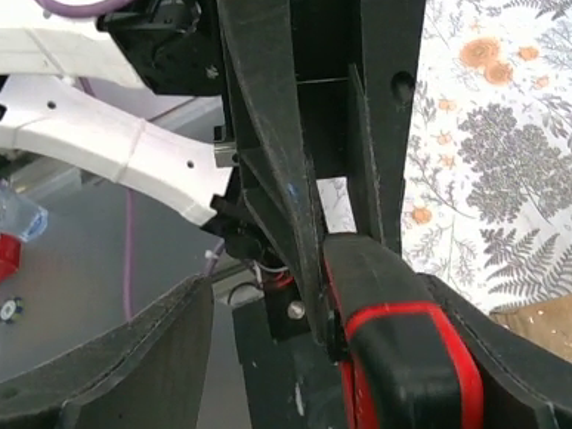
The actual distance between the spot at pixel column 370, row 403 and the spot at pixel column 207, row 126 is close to 74.5 centimeters.
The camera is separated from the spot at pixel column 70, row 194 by 88.3 centimeters.
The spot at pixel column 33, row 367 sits 74.9 centimeters from the camera.
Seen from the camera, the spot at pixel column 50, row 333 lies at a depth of 76.2 centimeters.
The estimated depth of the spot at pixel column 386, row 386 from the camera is 8.4 centimeters.
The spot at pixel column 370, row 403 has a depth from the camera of 8.8 centimeters.
